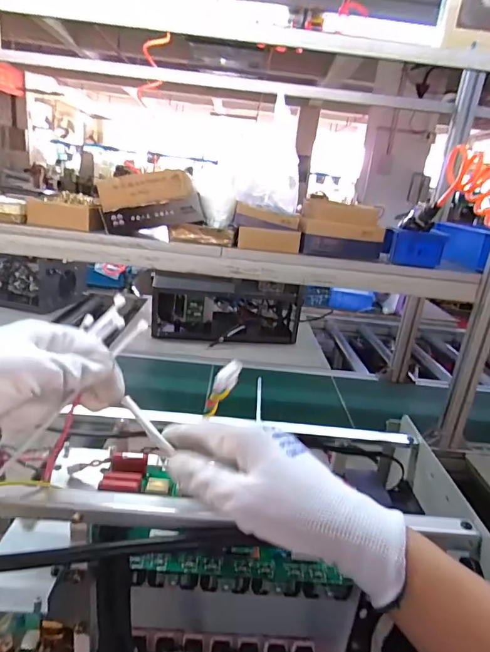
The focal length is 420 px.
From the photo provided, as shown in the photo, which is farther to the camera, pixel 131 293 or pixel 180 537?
pixel 131 293

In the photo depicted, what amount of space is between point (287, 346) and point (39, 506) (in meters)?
1.234

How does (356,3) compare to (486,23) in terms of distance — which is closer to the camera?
(486,23)

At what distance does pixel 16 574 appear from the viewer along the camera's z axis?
1.014ft

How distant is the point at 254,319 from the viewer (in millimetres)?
1583

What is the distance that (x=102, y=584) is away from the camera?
0.282 meters

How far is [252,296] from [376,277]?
24.95 inches

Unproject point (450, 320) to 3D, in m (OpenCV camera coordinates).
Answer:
(1.182, -0.031, 2.396)

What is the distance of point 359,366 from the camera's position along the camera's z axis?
145.4cm

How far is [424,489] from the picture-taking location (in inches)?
15.41

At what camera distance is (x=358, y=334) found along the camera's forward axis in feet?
6.102

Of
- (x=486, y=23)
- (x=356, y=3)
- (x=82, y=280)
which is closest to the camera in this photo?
(x=486, y=23)

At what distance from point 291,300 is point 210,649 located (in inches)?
47.95

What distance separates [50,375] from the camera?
0.265 m

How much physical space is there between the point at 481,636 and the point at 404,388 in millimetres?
1046

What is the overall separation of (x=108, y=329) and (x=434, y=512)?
319 mm

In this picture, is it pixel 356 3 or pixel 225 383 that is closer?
pixel 225 383

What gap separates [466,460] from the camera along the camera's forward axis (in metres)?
0.951

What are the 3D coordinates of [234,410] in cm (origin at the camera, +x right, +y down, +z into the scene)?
(-3.0, 24.4, 119.8)

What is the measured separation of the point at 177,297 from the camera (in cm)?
144.3

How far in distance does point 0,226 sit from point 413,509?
0.869 m

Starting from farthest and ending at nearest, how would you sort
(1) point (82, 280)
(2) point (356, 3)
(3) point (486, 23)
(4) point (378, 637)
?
(1) point (82, 280) → (2) point (356, 3) → (3) point (486, 23) → (4) point (378, 637)

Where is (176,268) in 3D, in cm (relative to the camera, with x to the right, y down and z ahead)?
(-14.3, -12.1, 86.6)
